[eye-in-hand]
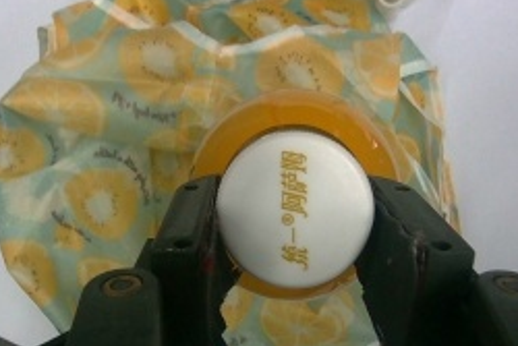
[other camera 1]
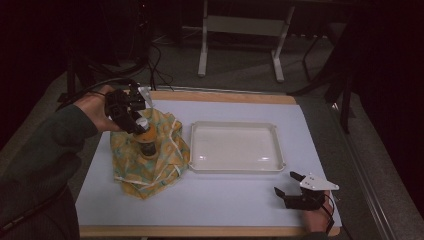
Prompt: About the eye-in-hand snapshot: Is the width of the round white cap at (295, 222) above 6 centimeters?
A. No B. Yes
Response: A. No

